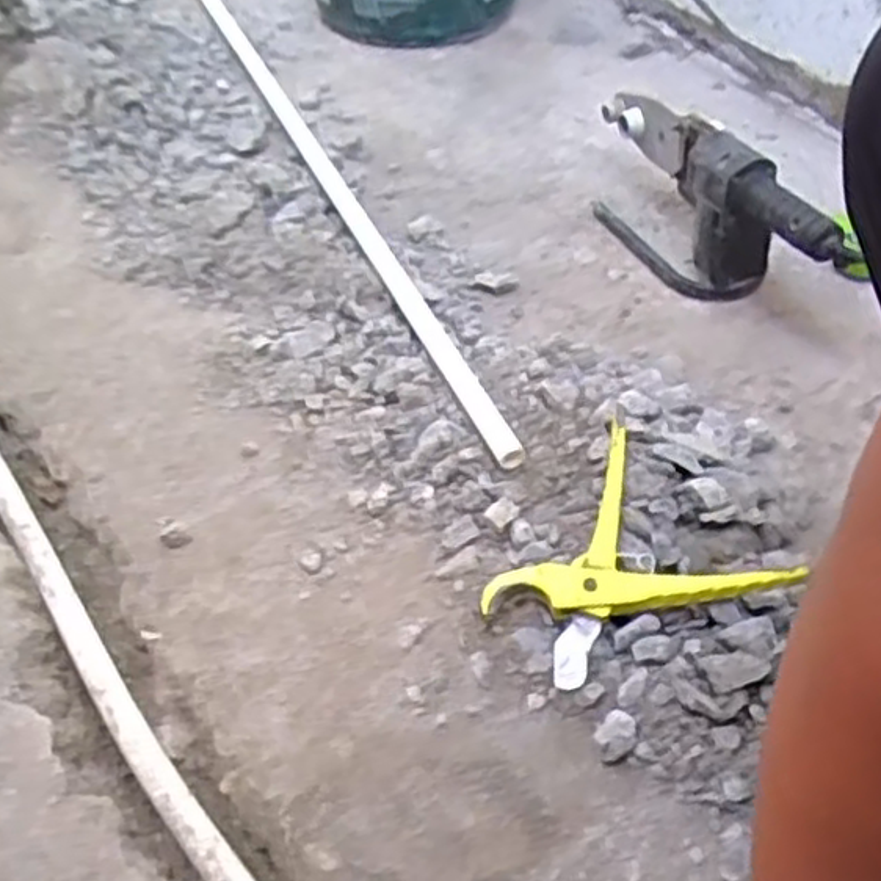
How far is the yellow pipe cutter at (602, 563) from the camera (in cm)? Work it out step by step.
Edge pixels: (494, 578), (807, 578)
Physical span across the line of sight ≈ 20.1 cm
Apparent span = 807 - 494 = 313 px
Focal length ≈ 1020 px
Distance = focal length × physical span / apparent span = 1020 × 20.1 / 313 = 65.5 cm
